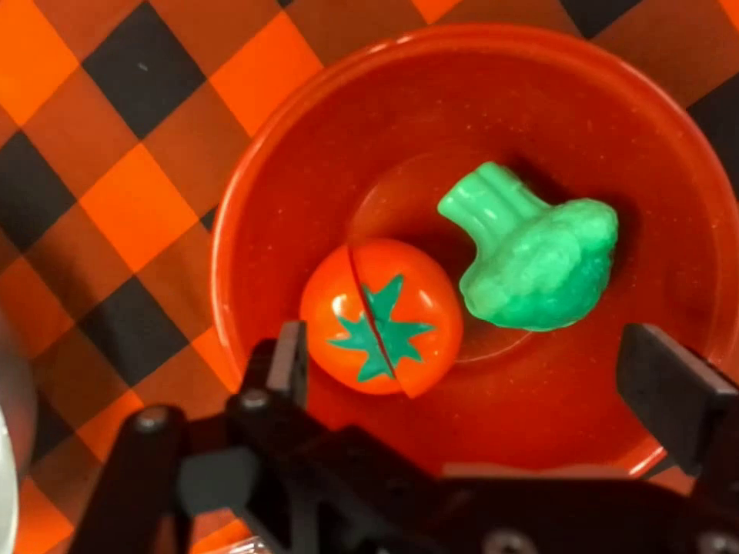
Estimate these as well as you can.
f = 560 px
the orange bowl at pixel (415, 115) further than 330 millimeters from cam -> No.
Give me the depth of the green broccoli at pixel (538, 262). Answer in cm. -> 18.0 centimeters.
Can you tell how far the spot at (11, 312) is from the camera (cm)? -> 26.5 centimeters.
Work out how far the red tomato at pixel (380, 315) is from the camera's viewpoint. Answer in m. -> 0.195 meters.
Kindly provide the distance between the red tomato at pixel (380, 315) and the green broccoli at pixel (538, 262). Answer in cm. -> 5.5 centimeters.
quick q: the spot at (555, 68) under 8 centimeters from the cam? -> No.
